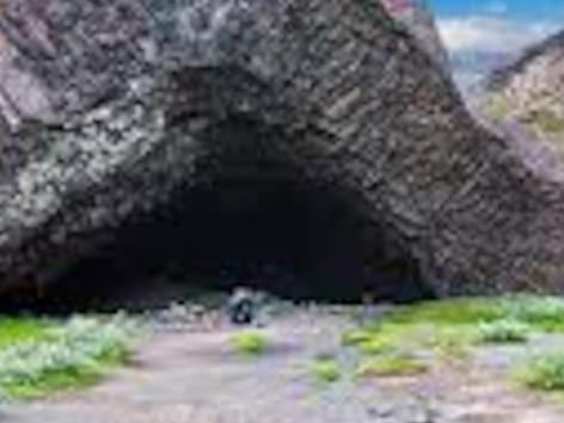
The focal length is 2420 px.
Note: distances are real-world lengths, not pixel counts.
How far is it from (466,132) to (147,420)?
71.0ft

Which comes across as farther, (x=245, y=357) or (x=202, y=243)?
(x=202, y=243)

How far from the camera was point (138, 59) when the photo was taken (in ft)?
141

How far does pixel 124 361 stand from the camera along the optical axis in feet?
100

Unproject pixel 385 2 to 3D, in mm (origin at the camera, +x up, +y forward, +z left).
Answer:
(3765, 43599, -1866)

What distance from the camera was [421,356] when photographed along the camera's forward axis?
29036mm

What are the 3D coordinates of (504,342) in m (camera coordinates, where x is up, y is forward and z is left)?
(-1.67, 30.90, -2.85)

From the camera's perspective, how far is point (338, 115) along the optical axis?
143ft

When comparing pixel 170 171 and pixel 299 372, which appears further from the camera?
pixel 170 171

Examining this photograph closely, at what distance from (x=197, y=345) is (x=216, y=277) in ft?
49.6

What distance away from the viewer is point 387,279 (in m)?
46.6

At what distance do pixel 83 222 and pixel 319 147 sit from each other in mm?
4519

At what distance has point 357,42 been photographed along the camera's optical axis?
4350 centimetres

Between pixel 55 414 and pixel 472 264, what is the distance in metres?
22.1

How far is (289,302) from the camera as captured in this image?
45262 mm

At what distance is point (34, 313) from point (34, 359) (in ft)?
50.6

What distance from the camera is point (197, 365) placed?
30286 millimetres

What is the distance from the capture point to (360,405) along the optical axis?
80.9 ft

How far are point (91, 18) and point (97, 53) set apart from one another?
64 cm

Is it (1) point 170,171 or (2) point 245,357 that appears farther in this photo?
(1) point 170,171

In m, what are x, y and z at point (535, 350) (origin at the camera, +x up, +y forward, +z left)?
(-1.66, 28.88, -3.03)
